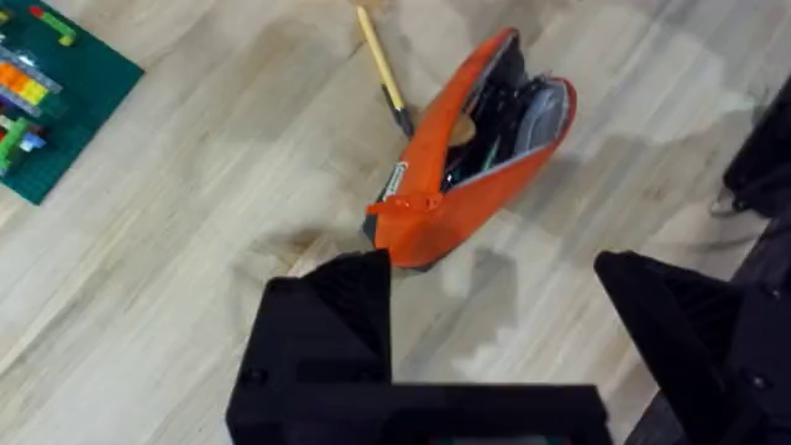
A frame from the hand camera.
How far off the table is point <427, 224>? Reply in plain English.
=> Relative to the table, the height of point <427, 224> is 87 millimetres.
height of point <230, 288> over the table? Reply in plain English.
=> Measured up from the table, point <230, 288> is at 0 millimetres.
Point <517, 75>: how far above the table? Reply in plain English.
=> Relative to the table, the height of point <517, 75> is 37 millimetres.
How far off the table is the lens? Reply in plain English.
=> The lens's height over the table is 438 millimetres.
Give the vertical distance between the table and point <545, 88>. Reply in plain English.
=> Measured up from the table, point <545, 88> is at 49 millimetres.
